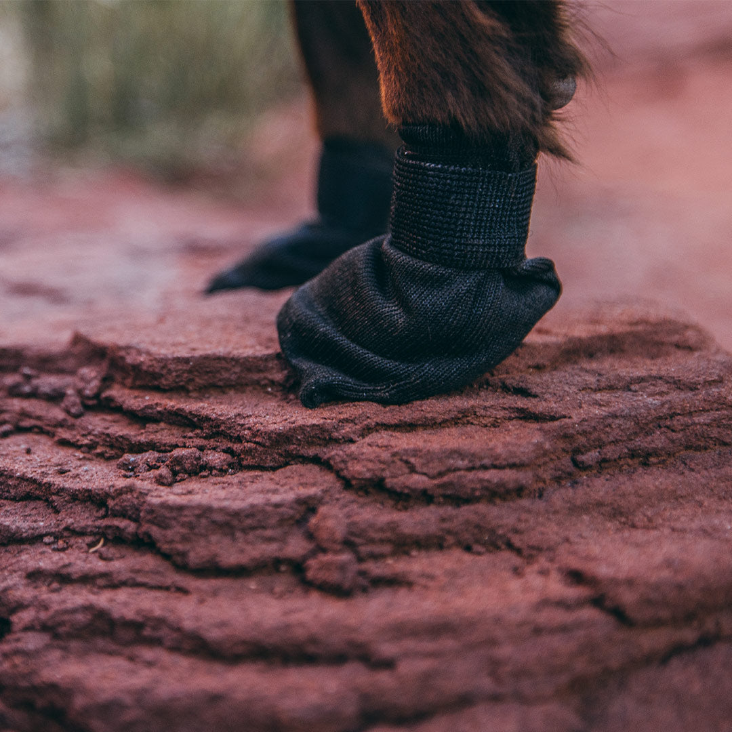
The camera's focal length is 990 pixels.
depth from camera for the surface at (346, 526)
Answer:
about 25.5 centimeters
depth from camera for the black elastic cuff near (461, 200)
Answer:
about 27.5 centimeters
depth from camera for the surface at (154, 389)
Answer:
about 31.0 centimeters
